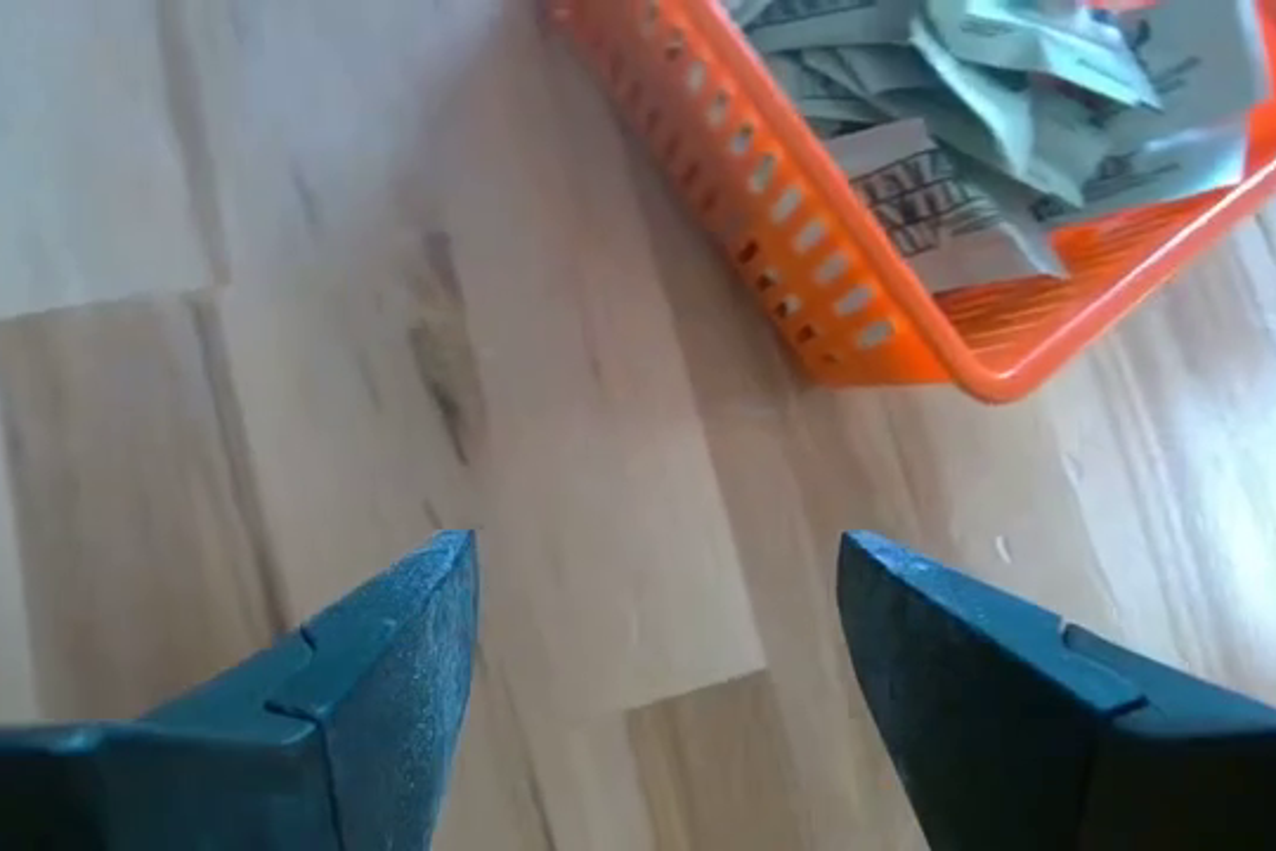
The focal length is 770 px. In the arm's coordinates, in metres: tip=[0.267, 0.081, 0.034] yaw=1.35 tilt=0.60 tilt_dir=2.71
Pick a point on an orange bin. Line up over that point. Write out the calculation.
Orange bin: at (875, 332)
Spot straight below the gripper: (610, 574)
Error right in the picture ≈ 0.040 m
Error up in the picture ≈ 0.040 m
Picture right, in the arm's axes = (cos(yaw), sin(yaw)) = (cos(1.35), sin(1.35)) = (0.219, 0.976)
Picture up, in the arm's axes = (-sin(yaw), cos(yaw)) = (-0.976, 0.219)
Move = error right * picture right + error up * picture up = 0.040 * (0.219, 0.976) + 0.040 * (-0.976, 0.219) = (-0.030, 0.048) m
Goal = tip + move = (0.267, 0.081) + (-0.030, 0.048) = (0.237, 0.129) m
Length of the move = sqrt((-0.030)^2 + 0.048^2) = 0.057 m
Lined up before moving (within 0.02 m)? 0.057 >= 0.02, so no
